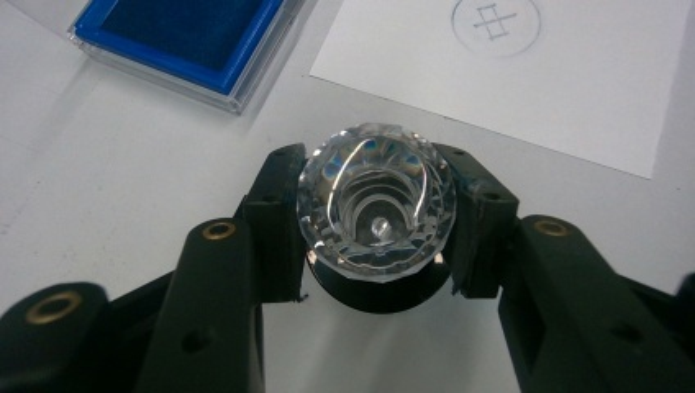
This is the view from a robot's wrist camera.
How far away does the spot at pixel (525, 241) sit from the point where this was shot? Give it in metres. 0.07 m
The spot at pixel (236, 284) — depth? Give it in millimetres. 62 mm
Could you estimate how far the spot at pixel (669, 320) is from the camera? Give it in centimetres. 7 cm
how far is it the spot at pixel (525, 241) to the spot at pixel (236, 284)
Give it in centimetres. 6 cm
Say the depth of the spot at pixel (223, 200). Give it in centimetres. 15 cm
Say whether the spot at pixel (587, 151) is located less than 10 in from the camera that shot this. yep
